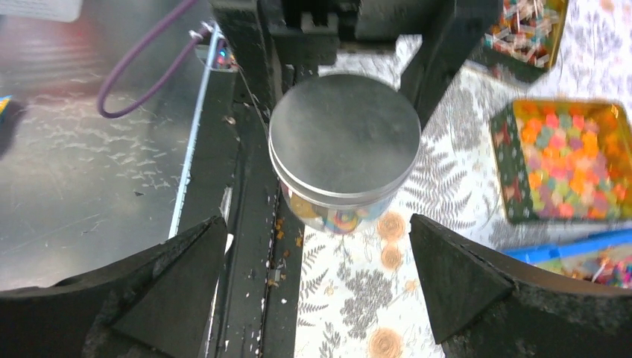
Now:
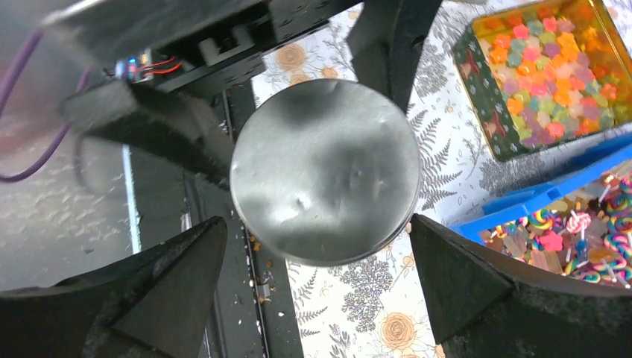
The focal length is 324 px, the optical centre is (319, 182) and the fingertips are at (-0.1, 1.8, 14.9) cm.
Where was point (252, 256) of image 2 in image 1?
[273, 242]
